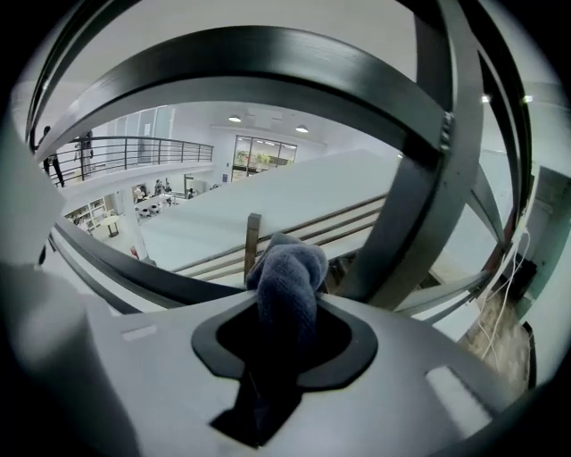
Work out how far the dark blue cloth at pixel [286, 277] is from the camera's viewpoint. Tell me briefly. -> Approximately 8 centimetres.
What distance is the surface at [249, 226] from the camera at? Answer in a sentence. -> The camera is 155 centimetres from the surface at [249, 226].
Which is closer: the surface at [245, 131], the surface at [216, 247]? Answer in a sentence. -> The surface at [216, 247] is in front.
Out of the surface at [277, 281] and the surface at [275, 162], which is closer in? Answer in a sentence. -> The closer one is the surface at [277, 281].
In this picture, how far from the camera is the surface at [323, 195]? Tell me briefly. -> Looks like 152 centimetres.
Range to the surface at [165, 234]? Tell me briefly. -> Close to 169 centimetres.
